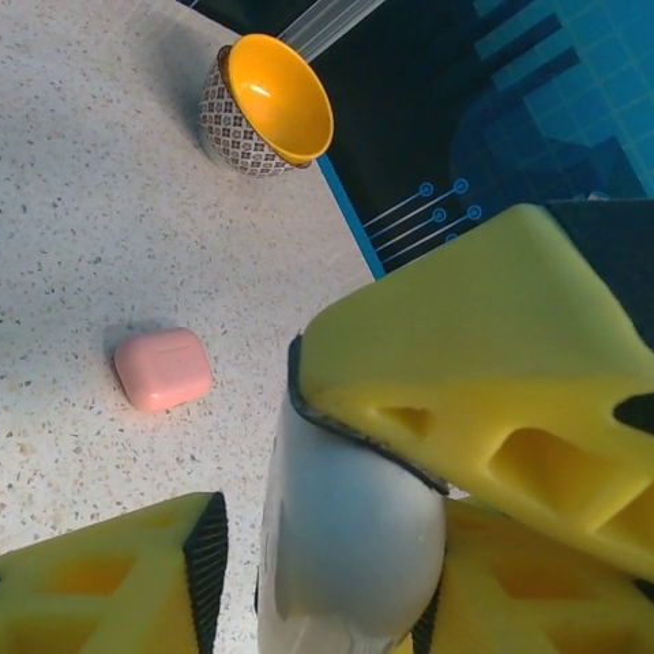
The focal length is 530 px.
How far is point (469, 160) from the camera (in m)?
0.642
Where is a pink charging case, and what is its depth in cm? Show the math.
Location: (161, 368)
Edges: (120, 383), (205, 353)
Apparent span = sqrt((205 - 120)^2 + (383 - 353)^2) = 90 px
Actual span: about 5.3 cm
Depth = focal length * actual span / apparent span = 530 * 5.3 / 90 = 31.2 cm
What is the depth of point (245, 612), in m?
0.290
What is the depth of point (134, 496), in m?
0.266
